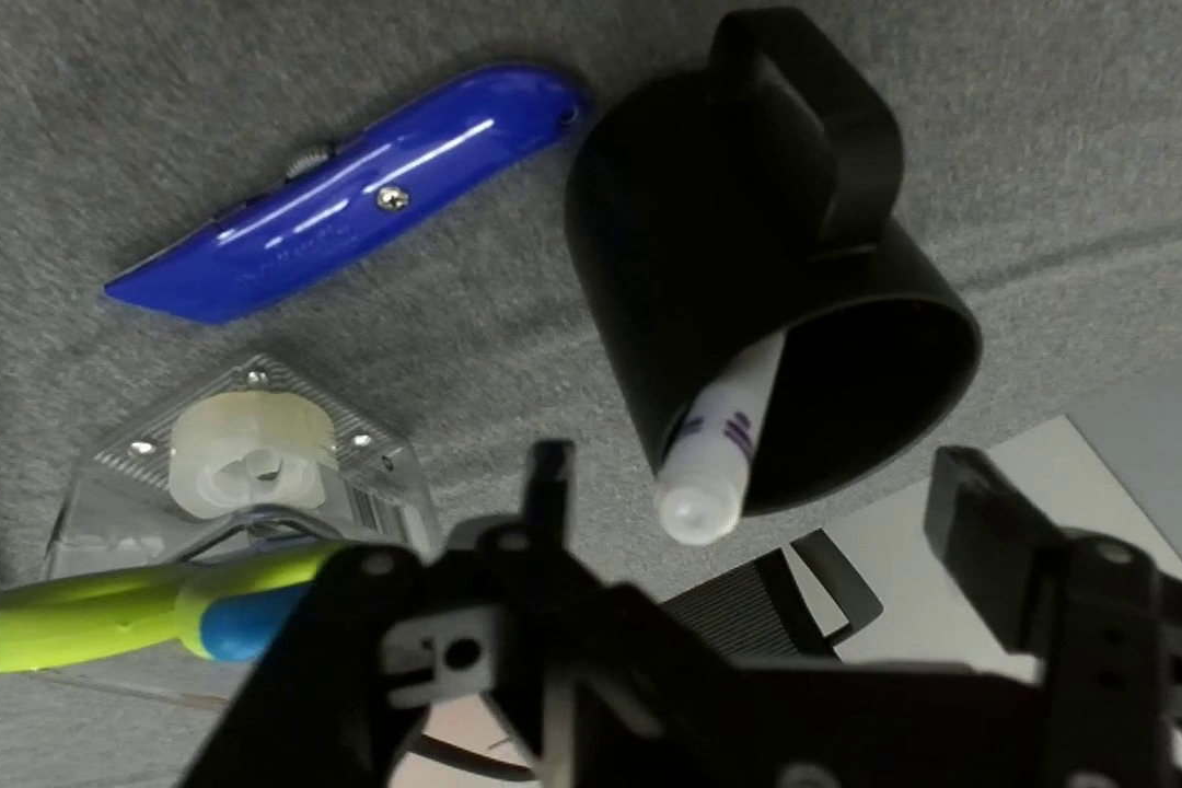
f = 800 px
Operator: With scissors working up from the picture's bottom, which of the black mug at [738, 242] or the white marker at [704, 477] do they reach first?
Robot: the white marker
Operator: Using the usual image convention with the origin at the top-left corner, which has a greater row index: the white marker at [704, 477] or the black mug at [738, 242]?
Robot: the white marker
